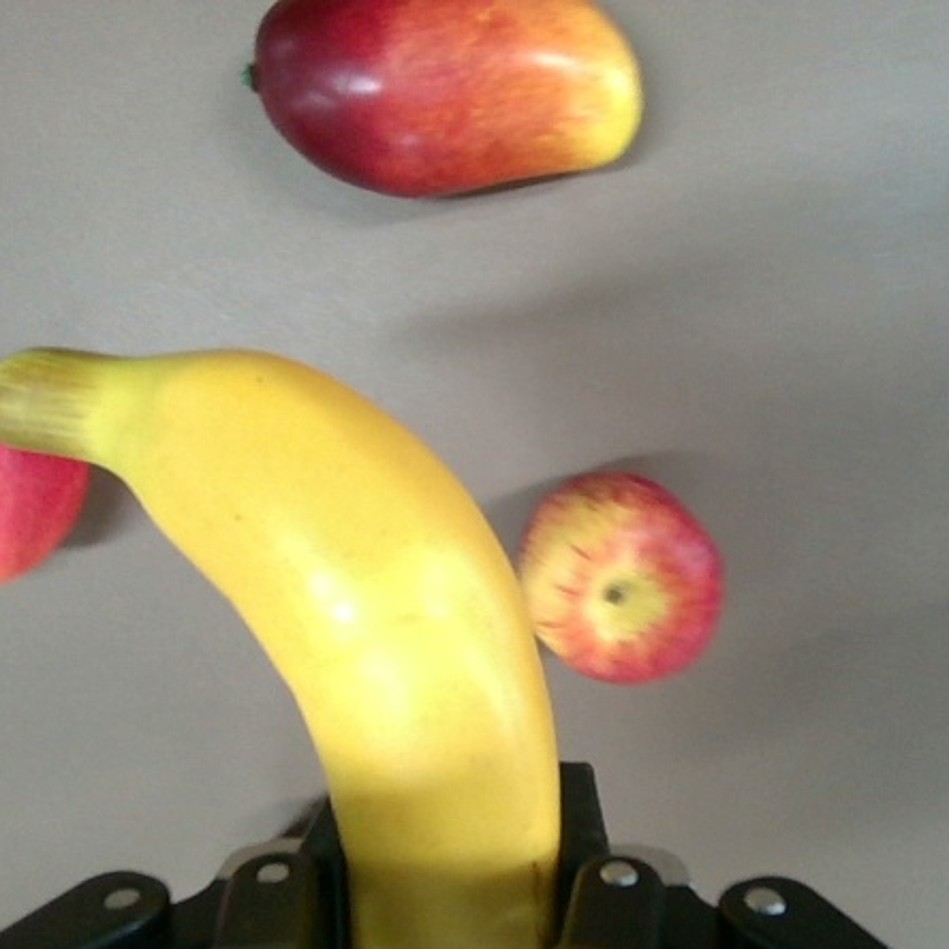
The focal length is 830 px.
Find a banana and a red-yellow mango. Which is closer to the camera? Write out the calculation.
Banana: at (383, 618), depth ≈ 11.6 cm
Red-yellow mango: at (445, 90), depth ≈ 24.5 cm
Comparison: 11.6 < 24.5
Answer: banana
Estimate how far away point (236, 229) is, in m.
0.306
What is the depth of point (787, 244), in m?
0.304
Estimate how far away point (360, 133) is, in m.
0.253
